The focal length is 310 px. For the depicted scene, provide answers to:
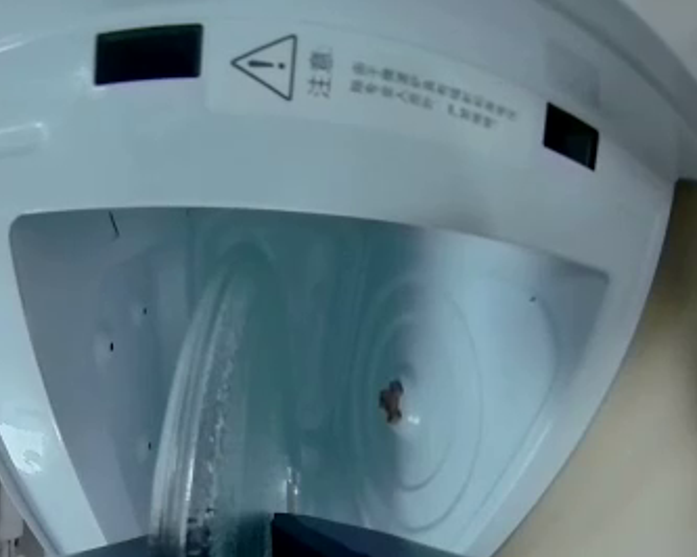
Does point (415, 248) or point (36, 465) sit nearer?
point (36, 465)

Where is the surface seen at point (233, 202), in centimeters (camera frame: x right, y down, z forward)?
(-2.3, -1.7, 6.5)

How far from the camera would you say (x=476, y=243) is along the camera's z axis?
0.18m

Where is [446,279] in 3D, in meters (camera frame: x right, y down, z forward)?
(0.062, 0.000, 0.206)

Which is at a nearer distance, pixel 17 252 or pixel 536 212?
pixel 17 252

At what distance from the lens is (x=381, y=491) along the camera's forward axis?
0.24 m

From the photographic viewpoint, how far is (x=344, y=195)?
0.234 feet

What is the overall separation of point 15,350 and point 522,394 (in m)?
0.19

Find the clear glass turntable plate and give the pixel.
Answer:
(208, 440)

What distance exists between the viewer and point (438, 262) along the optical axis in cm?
21.4

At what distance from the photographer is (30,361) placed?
55 mm

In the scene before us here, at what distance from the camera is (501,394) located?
0.494ft

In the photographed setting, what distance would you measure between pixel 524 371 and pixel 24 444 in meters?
0.20

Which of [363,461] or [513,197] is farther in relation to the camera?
[363,461]

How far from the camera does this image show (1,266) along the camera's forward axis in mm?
49

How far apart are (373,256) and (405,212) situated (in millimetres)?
231

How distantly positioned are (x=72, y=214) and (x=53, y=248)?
1.3cm

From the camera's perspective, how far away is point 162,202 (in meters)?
0.06
